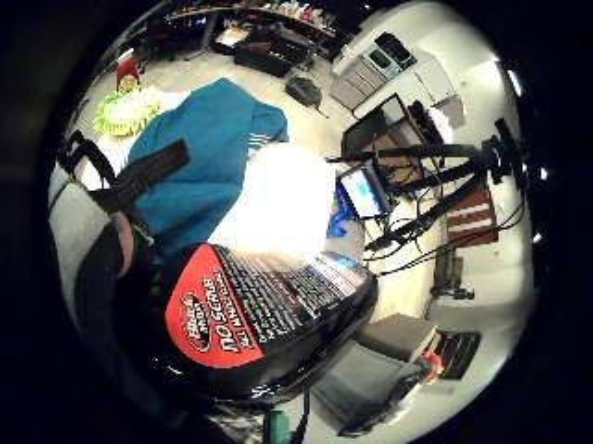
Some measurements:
deeper object, the spot at (214,228) vs the spot at (341,195): the spot at (341,195)
the spot at (208,187) → the spot at (221,234) length: 8 cm
the spot at (208,187) distance from lens: 18 cm
d(the spot at (178,239), the spot at (341,195)): 35 cm
Euclidean distance the spot at (214,228) to the spot at (201,200): 5 cm
which nearer the spot at (178,239) vs the spot at (221,234): the spot at (178,239)
closer to camera (the spot at (232,148) vs the spot at (201,200)): the spot at (201,200)
